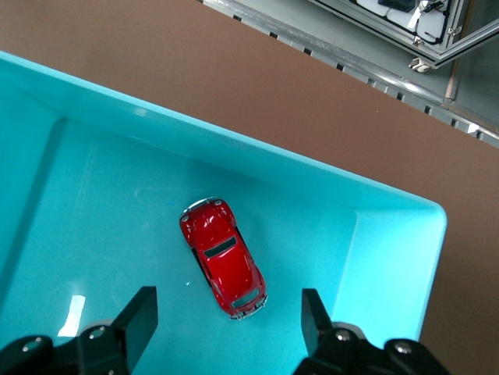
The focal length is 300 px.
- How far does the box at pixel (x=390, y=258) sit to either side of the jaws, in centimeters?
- Just about 13.1 cm right.
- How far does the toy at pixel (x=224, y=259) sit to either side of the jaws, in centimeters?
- Just about 1.1 cm left.
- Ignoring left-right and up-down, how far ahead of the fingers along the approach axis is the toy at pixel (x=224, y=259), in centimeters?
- Estimated 8.7 cm.
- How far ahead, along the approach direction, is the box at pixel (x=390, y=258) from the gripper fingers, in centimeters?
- About 9.3 cm along the axis.
